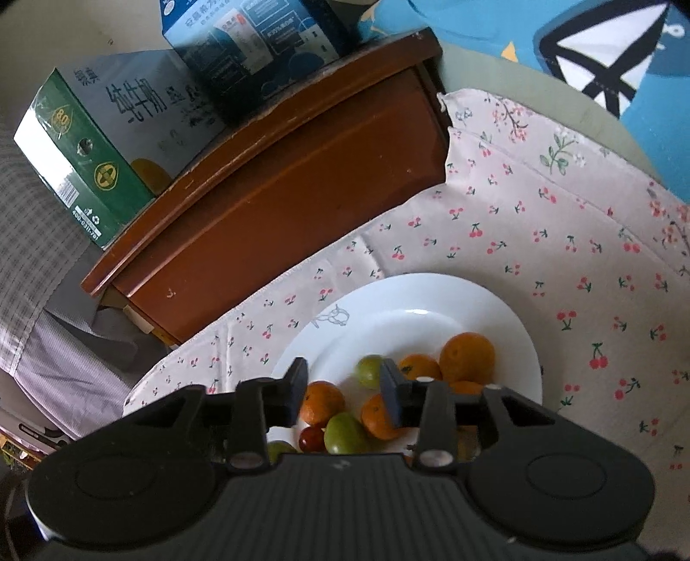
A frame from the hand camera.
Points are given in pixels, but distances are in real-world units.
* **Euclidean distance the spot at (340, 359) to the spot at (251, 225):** 18cm
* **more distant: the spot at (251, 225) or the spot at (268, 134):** the spot at (251, 225)
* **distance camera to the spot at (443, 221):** 30cm
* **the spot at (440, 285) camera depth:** 23cm
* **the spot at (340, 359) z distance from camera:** 25cm
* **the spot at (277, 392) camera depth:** 10cm
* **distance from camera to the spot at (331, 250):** 35cm
